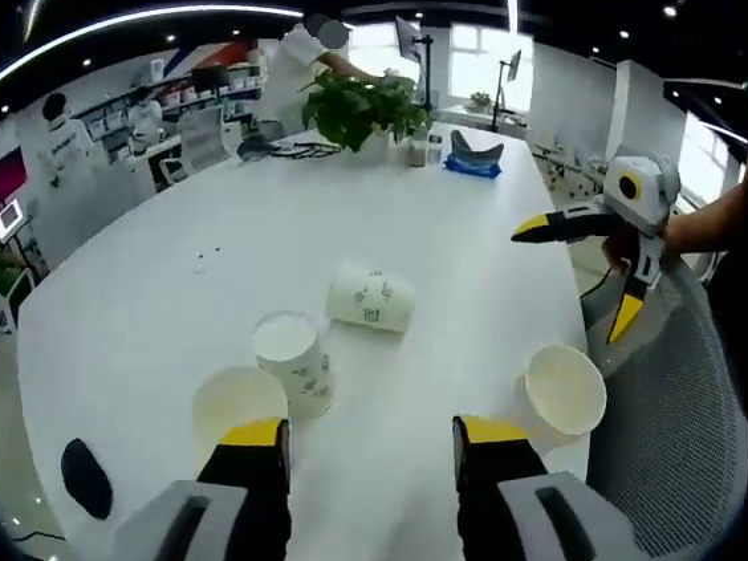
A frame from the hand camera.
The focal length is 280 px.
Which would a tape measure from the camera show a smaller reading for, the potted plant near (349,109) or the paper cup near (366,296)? the paper cup
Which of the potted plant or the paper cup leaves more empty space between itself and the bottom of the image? the potted plant
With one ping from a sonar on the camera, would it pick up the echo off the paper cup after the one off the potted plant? no
